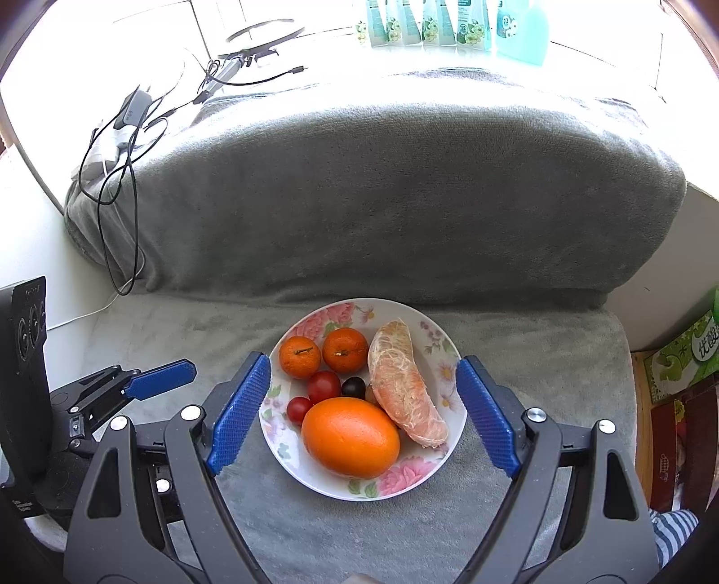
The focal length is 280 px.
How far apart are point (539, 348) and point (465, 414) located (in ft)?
0.369

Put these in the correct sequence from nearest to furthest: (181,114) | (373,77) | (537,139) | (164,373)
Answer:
(537,139), (164,373), (373,77), (181,114)

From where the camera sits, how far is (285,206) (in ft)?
0.716

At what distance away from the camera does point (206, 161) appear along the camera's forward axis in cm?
18.3

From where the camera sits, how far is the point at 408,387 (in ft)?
0.624

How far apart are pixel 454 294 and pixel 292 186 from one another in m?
0.183

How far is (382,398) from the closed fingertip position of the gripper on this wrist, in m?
0.073

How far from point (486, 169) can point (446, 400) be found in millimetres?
179

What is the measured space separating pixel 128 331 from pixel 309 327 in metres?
0.336

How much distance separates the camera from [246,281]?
0.332 metres

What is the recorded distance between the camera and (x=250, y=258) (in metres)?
0.288

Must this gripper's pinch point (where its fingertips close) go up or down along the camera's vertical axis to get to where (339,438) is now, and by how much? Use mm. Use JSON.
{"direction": "down", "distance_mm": 69}

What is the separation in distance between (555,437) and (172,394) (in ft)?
1.203

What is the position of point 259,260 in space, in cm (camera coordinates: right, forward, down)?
(-11.0, 28.8, -2.5)

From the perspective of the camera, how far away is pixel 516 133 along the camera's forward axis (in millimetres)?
134

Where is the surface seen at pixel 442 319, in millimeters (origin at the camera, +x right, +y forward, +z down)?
(82, 270, 37)

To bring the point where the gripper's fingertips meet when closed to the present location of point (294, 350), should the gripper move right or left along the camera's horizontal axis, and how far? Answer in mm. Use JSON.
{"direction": "left", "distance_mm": 57}

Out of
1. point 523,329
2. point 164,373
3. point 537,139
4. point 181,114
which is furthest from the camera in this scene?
point 181,114

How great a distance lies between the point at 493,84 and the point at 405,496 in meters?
0.344

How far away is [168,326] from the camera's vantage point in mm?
318

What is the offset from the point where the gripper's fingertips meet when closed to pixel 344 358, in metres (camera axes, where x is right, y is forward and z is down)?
(-0.015, 0.100, 0.027)

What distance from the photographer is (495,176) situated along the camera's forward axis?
161 millimetres

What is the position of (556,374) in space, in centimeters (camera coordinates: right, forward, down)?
(19.1, 21.1, 8.9)

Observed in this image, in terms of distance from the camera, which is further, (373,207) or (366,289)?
(366,289)

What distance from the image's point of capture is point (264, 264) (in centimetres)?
29.3

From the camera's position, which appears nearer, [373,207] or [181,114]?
[373,207]

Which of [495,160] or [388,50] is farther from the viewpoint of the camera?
[388,50]
